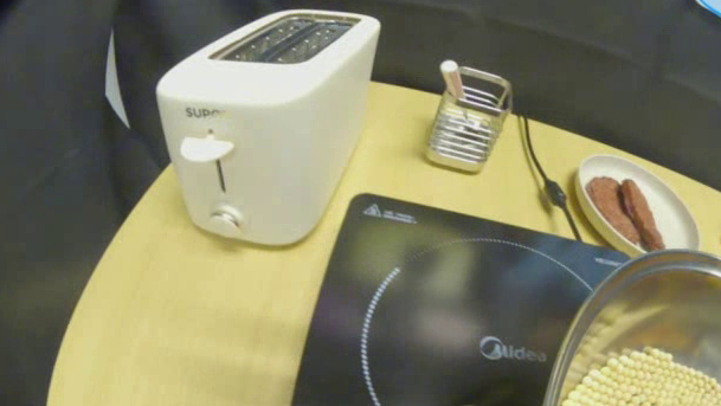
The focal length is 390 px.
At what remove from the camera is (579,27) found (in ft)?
1.382

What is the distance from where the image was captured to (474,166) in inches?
16.16

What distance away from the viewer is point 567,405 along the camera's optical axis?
0.144 metres

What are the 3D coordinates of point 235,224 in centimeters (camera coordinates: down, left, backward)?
(1.6, 10.4, -29.9)

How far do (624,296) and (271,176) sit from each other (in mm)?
238

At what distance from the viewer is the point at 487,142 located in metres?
0.393

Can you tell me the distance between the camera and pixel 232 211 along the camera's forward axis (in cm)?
29.4

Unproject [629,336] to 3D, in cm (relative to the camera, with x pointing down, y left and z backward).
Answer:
(8.8, -15.4, -16.7)

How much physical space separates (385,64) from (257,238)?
14.41 inches

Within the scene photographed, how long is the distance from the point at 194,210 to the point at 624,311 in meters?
0.330

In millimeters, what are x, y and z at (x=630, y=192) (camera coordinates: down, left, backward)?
(-28, -335, -391)

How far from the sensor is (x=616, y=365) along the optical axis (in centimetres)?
16.1

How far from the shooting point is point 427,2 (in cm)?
44.8

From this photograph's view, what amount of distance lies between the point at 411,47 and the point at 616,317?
48.5 cm

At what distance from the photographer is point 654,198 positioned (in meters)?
0.427

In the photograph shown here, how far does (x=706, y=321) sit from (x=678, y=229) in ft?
1.017

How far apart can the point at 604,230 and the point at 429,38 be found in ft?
1.241

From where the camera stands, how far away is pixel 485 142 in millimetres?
393
